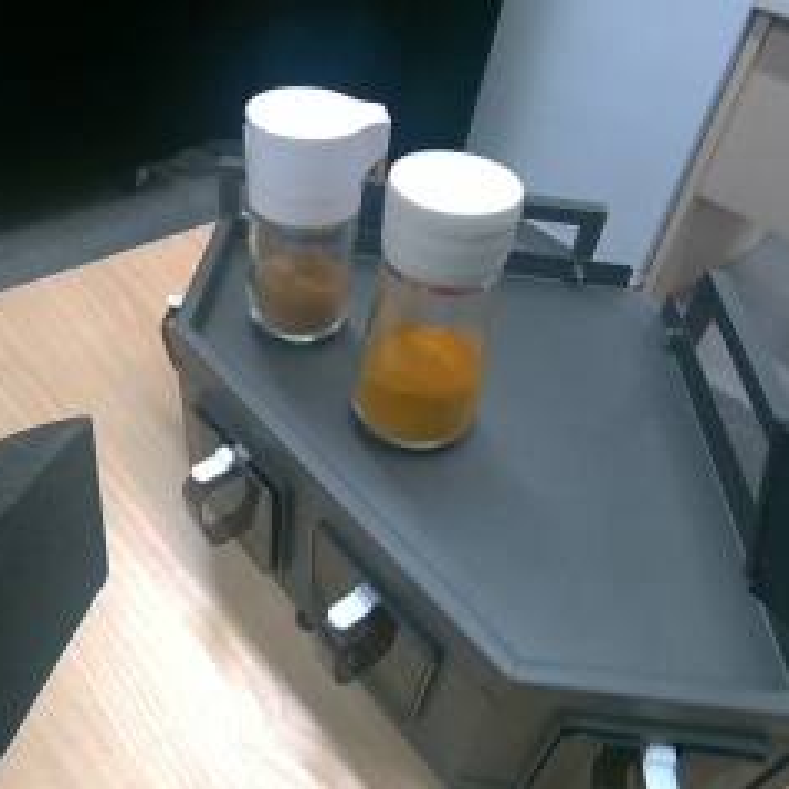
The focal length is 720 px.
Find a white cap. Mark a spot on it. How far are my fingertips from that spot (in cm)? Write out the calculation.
Where the fingertips would meet: at (417, 440), depth ≈ 11.2 cm
White cap: at (452, 190), depth ≈ 32.2 cm
Forward = object depth - fingertip depth = 32.2 - 11.2 = 21.0 cm
Right of the fingertips ≈ 3.3 cm
Down from the fingertips ≈ -9.9 cm
Straight-line distance = √(forward² + right² + down²) = √(21.0² + 3.3² + (-9.9)²) = 23.4 cm
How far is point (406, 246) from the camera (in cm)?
32.5
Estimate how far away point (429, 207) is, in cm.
30.9
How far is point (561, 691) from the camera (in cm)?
27.2
